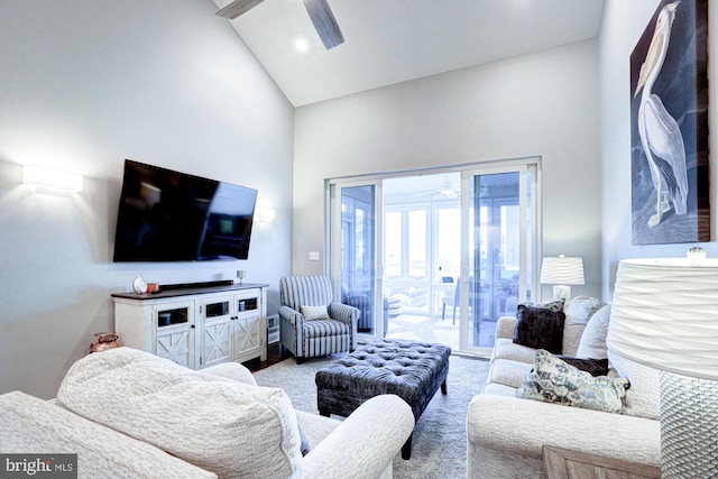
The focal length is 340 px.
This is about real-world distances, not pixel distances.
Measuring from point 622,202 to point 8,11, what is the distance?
477 cm

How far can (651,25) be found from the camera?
1.89 m

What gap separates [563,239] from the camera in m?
3.66

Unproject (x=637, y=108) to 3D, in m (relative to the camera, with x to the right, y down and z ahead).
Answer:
(1.75, -0.83, 2.12)

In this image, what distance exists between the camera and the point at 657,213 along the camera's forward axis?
181 cm

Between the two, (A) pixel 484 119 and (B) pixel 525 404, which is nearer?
(B) pixel 525 404

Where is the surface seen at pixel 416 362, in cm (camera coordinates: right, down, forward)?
(44, 93, 254)

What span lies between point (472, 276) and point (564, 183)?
1.44 m

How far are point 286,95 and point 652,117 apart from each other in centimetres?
445

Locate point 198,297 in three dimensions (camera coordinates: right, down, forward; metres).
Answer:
(-1.54, 0.56, 3.23)

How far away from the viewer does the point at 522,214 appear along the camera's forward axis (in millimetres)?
3918

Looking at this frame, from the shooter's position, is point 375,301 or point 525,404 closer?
point 525,404

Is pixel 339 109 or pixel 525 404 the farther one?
pixel 339 109

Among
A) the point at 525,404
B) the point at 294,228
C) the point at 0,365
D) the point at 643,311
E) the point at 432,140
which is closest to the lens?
the point at 643,311

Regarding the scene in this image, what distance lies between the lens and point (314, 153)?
201 inches

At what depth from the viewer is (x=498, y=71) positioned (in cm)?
397

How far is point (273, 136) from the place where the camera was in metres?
4.85

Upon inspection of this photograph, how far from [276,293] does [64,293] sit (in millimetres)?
2495

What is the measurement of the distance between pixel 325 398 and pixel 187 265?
2.31 meters

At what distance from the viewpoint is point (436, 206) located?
276 inches

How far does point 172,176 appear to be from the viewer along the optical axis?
3.35 meters

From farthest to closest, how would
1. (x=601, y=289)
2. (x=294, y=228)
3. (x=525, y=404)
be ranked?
(x=294, y=228)
(x=601, y=289)
(x=525, y=404)

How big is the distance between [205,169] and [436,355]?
318 centimetres
